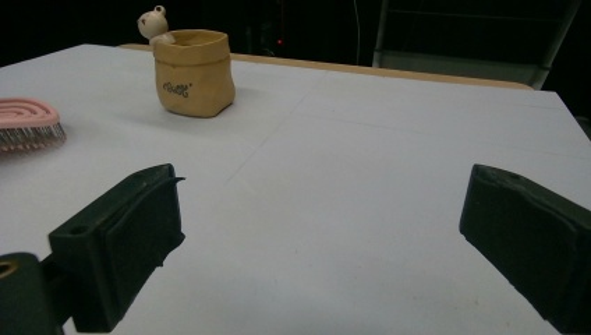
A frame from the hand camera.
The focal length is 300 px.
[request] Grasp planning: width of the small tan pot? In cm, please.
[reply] roughly 7.6 cm
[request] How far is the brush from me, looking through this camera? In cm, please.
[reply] 27.0 cm or so.
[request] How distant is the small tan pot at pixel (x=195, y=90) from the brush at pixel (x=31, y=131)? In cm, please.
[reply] Looks like 14.9 cm.
